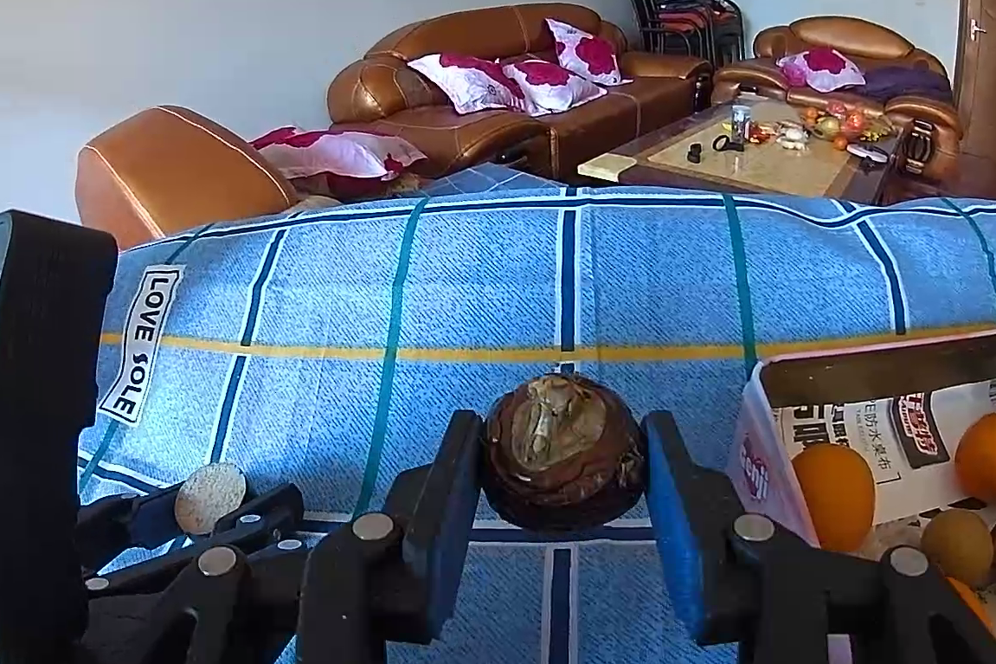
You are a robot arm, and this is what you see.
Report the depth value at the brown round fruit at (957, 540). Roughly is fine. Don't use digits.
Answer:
twelve centimetres
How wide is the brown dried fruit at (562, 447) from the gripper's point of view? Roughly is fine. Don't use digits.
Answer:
three centimetres
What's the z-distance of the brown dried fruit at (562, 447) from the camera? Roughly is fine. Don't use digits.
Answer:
ten centimetres
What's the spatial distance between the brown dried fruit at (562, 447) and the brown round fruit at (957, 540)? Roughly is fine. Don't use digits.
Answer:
fourteen centimetres
